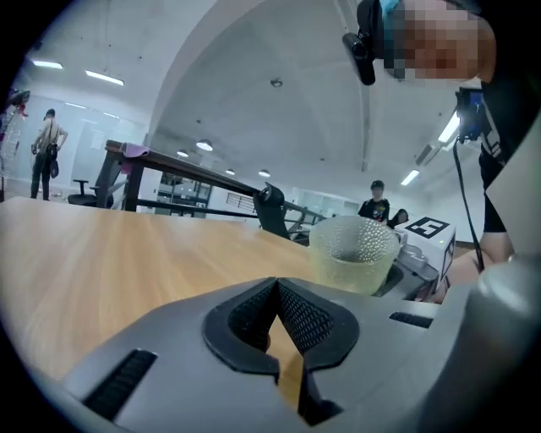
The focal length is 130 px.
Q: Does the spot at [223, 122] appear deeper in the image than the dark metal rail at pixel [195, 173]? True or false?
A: true
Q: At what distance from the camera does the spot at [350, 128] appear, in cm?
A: About 270.6 centimeters from the camera.
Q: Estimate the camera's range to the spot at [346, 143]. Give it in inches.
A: 131.9 inches or so.
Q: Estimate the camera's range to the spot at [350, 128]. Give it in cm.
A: 268.4 centimeters, roughly.
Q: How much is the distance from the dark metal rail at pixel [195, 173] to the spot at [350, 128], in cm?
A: Best guess: 382.0 centimeters.
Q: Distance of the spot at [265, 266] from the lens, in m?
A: I'd estimate 0.330 meters.
